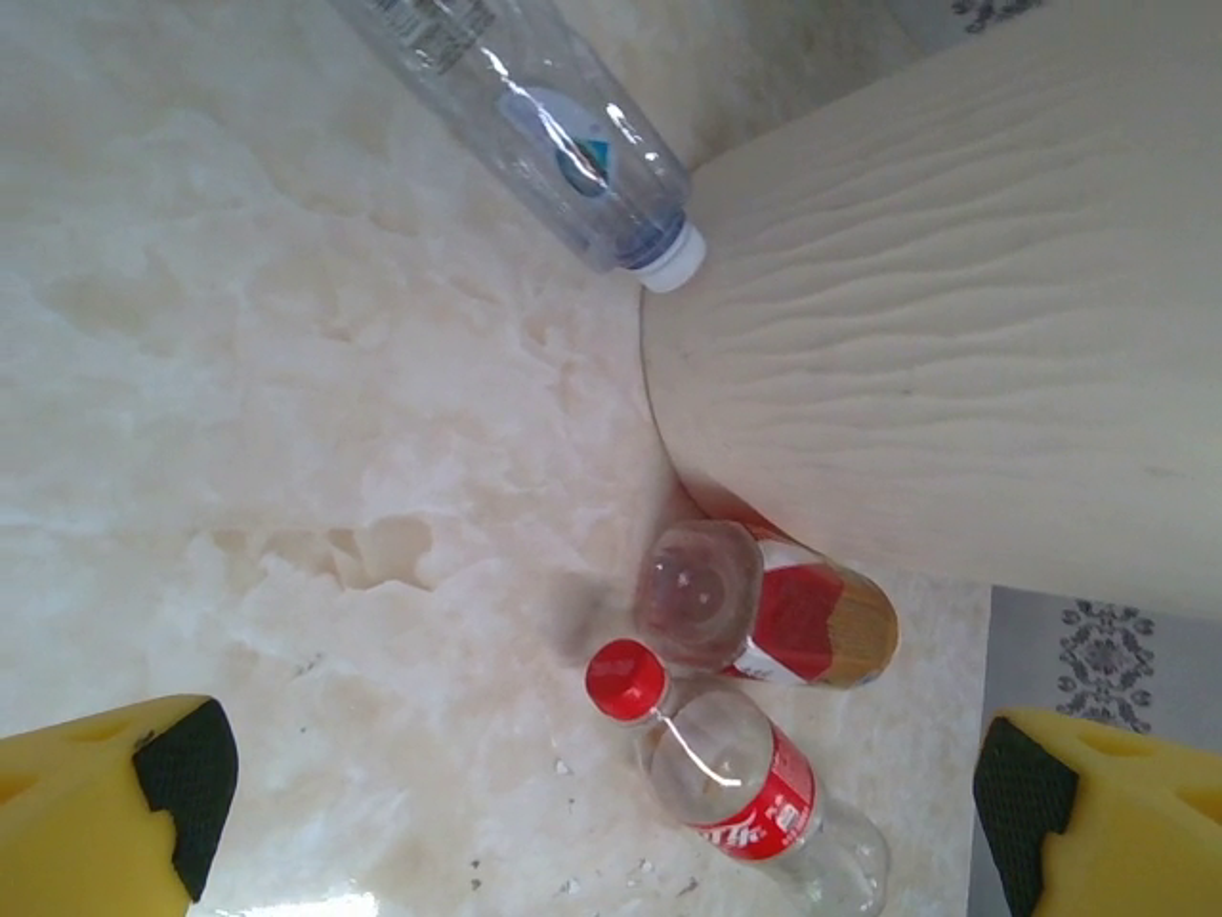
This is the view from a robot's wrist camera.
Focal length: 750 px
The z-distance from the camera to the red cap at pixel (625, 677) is 29 centimeters.
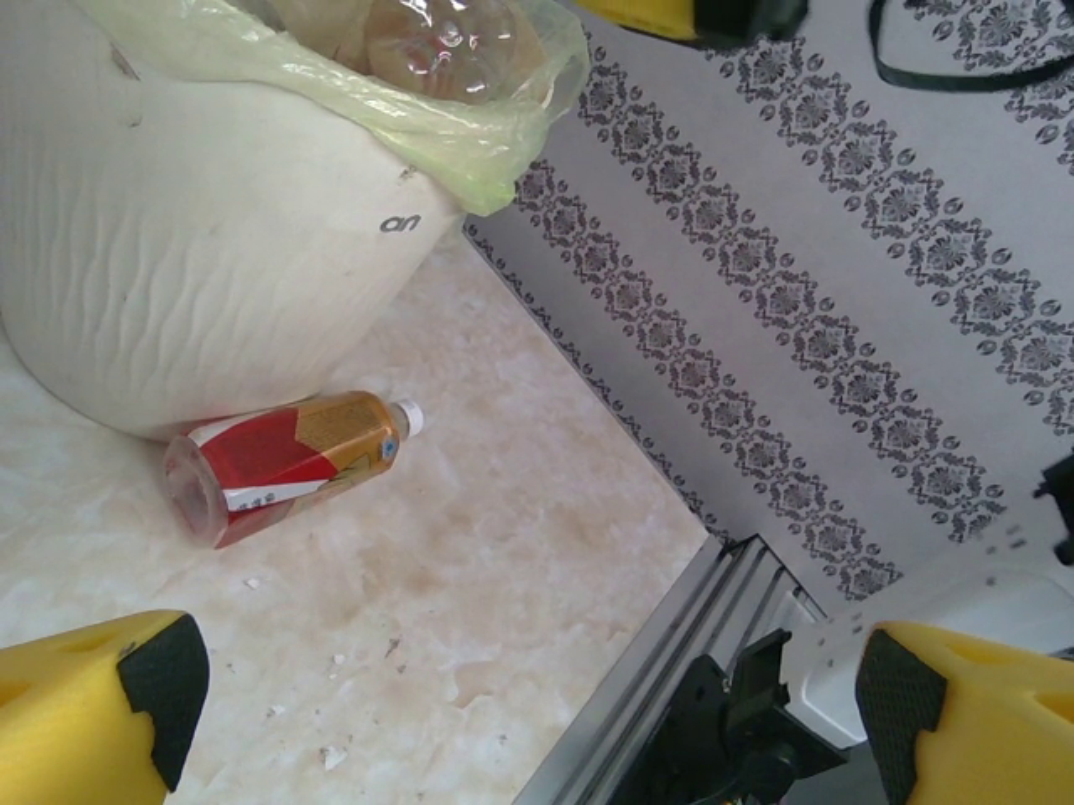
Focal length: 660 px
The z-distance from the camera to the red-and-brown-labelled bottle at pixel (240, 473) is 38 centimeters.
